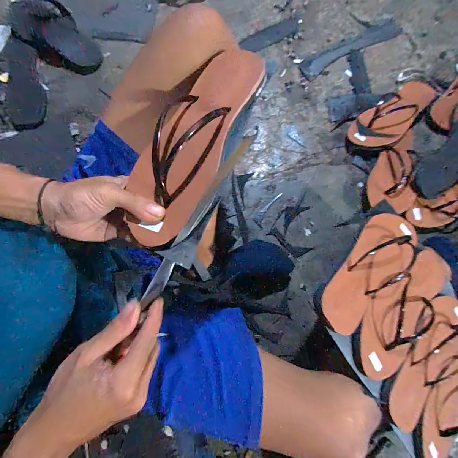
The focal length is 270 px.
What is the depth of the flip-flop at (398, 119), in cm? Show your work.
Edge pixels: (353, 145), (434, 88)
Physical size ≈ 22.5 cm
Apparent size = √((434 - 353)² + (145 - 88)²) = 99 px
Distance from the camera = focal length · physical size / apparent size = 270 · 22.5 / 99 = 61.4 cm
